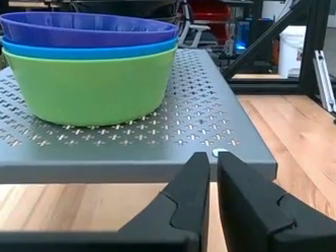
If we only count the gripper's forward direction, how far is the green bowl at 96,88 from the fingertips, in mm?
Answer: About 89mm along the axis.
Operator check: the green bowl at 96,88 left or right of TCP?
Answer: Left for the green bowl at 96,88.
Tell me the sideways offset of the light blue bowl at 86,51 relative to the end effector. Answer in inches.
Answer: Looks like 2.5in left.
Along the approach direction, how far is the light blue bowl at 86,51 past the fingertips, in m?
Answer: 0.082m.
